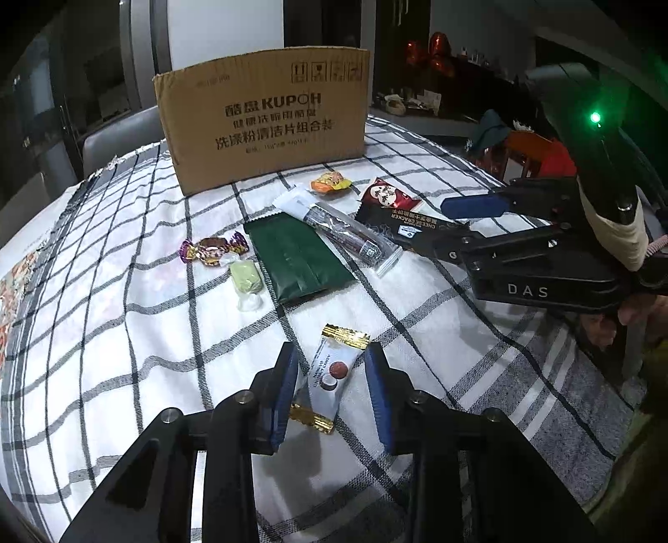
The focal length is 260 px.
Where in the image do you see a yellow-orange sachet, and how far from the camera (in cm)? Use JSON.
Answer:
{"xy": [330, 183], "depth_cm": 23.3}

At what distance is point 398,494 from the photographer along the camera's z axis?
3.44 inches

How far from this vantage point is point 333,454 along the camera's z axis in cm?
10.3

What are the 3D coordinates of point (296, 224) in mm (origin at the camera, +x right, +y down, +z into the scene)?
(-27, -46, 194)

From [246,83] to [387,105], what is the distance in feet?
7.400

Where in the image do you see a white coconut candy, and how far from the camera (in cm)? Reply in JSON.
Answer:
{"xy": [330, 372], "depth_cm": 12.6}

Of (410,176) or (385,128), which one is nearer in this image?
(410,176)

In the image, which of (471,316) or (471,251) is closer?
(471,251)

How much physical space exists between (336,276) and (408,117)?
2.401m

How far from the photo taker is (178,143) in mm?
200

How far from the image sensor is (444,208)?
0.188 meters

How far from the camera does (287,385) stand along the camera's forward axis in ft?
0.298

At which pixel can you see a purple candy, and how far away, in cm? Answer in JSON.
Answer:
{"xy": [213, 249], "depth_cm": 17.3}

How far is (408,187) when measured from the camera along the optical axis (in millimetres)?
261

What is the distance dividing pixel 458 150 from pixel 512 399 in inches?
117.75

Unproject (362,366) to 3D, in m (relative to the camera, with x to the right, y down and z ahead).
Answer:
(0.017, 0.045, 0.133)

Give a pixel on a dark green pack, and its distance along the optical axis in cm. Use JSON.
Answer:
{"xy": [301, 259], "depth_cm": 17.2}

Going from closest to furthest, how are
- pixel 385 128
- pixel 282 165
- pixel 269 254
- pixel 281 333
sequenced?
pixel 281 333, pixel 269 254, pixel 282 165, pixel 385 128

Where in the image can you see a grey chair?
[121, 138]

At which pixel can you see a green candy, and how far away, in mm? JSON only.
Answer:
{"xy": [246, 282], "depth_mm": 161}

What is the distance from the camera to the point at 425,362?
13.4cm

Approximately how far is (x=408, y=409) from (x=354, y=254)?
128mm

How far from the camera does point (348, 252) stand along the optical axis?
0.608 feet
